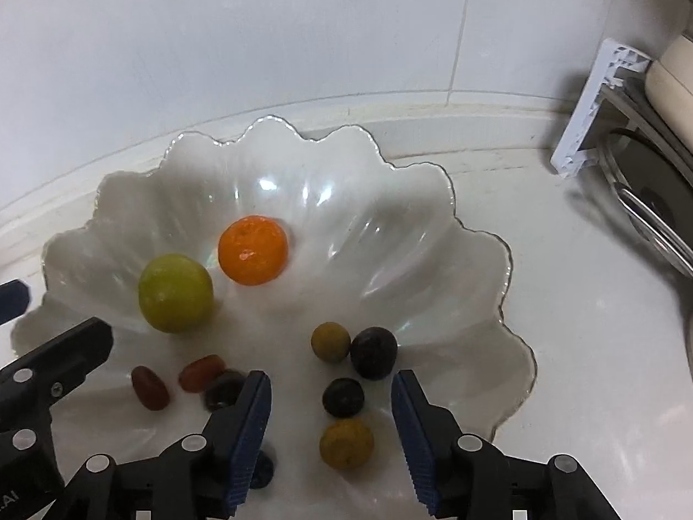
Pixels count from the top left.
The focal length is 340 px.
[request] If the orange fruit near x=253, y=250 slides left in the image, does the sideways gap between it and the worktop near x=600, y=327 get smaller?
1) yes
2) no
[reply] 2
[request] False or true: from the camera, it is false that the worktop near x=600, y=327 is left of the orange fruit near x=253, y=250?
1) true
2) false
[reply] 1
